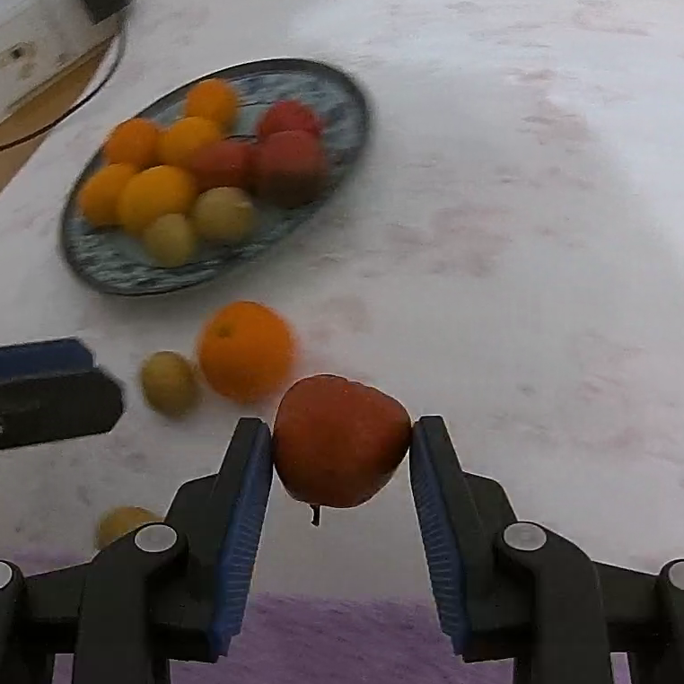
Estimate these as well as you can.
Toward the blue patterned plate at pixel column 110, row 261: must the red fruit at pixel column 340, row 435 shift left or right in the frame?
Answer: left
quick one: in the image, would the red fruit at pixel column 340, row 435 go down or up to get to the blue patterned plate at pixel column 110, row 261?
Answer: up
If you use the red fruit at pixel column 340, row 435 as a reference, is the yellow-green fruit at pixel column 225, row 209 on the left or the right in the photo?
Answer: left
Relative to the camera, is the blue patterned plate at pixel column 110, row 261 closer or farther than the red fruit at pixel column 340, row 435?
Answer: farther
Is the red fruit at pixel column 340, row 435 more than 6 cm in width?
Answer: nope
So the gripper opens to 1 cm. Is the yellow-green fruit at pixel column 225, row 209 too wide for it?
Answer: yep
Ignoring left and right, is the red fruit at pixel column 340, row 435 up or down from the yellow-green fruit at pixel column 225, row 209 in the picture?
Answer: down
